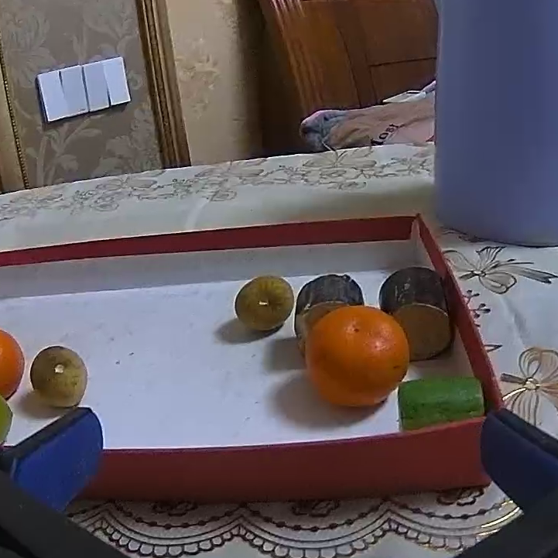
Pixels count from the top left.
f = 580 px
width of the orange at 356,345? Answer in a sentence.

Measured across, the orange at 356,345 comes to 4.2 centimeters.

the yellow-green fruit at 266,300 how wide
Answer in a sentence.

Side to side, the width of the yellow-green fruit at 266,300 is about 3.1 centimeters.

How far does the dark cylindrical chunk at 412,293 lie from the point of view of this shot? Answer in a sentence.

The photo places the dark cylindrical chunk at 412,293 at a depth of 26.1 centimeters.

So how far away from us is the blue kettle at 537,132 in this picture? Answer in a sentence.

Along the camera's viewing axis, the blue kettle at 537,132 is 35.3 centimeters out.

